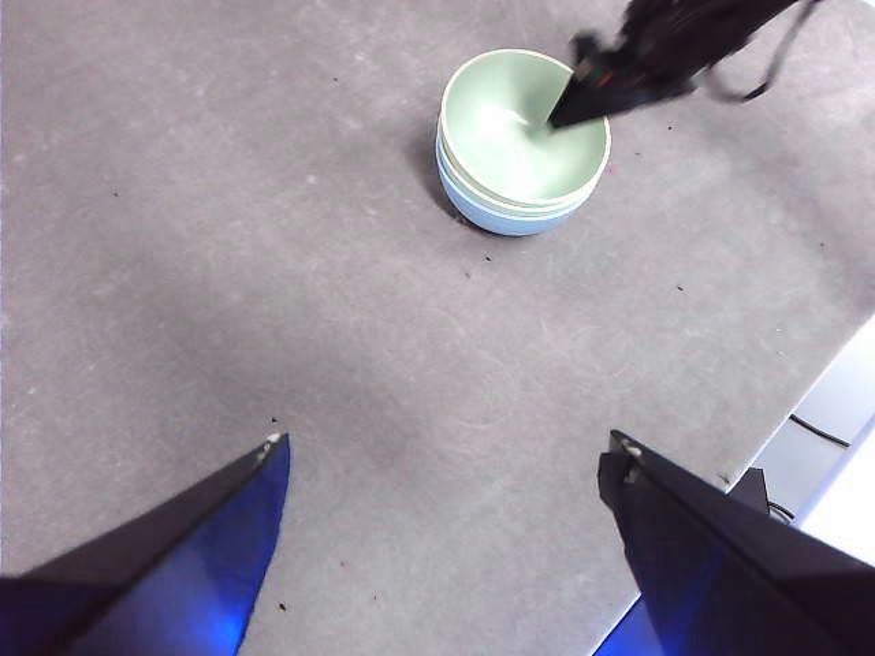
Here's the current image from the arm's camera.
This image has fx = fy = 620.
Ignoring sideways offset, the blue bowl at 499,222 is ahead of the fingertips along the approach axis by 37.4 centimeters.
The side-to-side move that centers the gripper on the blue bowl at 499,222 is 4.1 centimeters right.
